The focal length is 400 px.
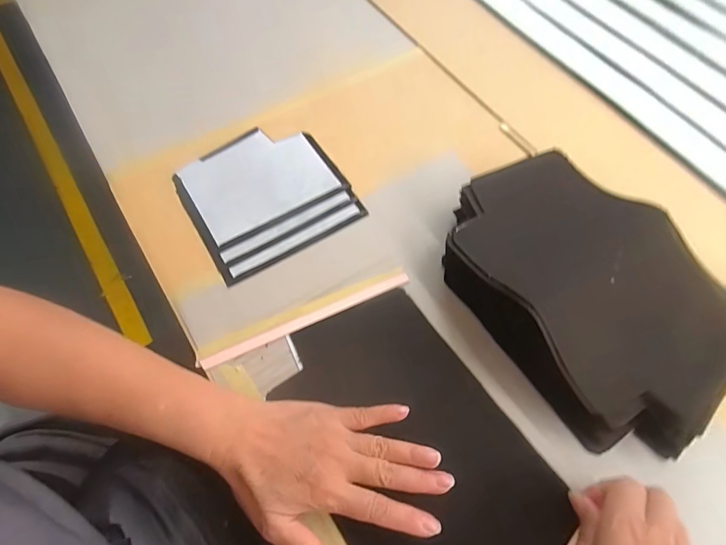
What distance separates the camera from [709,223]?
1.511ft

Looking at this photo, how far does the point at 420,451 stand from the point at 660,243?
297 mm

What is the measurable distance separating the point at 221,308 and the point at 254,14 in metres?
0.913

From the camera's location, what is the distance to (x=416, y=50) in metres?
0.565

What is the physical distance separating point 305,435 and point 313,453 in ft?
0.049

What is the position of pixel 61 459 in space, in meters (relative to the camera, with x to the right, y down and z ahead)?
(-0.259, 0.160, 0.341)

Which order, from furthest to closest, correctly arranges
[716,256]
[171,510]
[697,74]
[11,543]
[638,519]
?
[697,74]
[716,256]
[171,510]
[638,519]
[11,543]

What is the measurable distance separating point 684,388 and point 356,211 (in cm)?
34.3

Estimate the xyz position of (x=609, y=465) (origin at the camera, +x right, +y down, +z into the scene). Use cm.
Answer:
(21.4, 16.8, 34.5)

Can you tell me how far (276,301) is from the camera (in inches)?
15.69

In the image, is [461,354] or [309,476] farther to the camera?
[461,354]

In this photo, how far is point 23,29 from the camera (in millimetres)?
1536

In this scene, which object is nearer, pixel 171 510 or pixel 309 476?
pixel 309 476

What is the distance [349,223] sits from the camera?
445 mm

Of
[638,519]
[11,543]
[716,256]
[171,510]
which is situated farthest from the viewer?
[716,256]

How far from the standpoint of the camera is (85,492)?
1.012 feet

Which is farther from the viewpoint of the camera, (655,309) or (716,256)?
(716,256)

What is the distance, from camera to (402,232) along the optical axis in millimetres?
441

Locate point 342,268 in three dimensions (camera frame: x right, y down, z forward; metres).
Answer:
(-0.022, -0.005, 0.420)

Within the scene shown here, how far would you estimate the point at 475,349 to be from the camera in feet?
1.296

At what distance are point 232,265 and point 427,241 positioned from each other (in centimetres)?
21.1

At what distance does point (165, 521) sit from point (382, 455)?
7.56 inches

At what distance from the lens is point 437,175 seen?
46.3 centimetres
